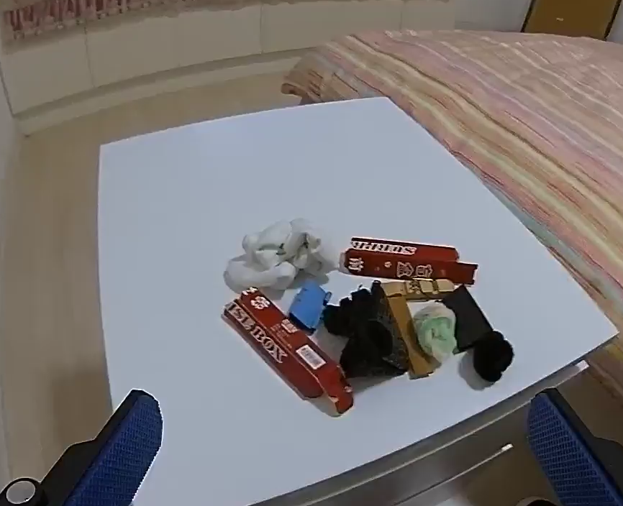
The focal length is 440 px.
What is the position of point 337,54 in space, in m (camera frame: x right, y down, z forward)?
(0.053, -0.450, 0.933)

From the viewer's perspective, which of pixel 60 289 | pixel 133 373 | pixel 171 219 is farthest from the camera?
pixel 60 289

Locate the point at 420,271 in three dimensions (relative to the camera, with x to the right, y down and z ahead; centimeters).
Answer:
(7.6, 1.3, 30.2)

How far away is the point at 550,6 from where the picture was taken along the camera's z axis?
2.285 metres

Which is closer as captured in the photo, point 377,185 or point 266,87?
point 377,185

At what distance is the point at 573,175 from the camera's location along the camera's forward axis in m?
0.572

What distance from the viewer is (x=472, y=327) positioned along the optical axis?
26.3 centimetres

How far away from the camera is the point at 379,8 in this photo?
169.9 centimetres

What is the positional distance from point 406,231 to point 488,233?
71 mm

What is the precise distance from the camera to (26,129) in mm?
1417

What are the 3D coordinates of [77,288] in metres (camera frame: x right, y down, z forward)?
(-0.538, 0.075, 0.911)

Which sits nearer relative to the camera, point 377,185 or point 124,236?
point 124,236

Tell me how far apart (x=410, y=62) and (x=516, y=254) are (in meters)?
0.661

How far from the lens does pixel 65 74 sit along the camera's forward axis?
134.9cm

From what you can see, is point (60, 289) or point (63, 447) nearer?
point (63, 447)

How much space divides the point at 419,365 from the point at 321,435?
73 millimetres

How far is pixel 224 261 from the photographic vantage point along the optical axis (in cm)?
31.3

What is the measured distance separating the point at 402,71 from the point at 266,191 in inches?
23.33

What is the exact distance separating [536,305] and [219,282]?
0.227 metres

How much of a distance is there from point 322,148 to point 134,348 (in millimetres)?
264

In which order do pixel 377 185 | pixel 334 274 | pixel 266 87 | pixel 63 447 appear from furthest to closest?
pixel 266 87
pixel 63 447
pixel 377 185
pixel 334 274

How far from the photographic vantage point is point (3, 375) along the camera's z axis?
735 mm

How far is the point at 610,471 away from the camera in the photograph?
6.4 centimetres
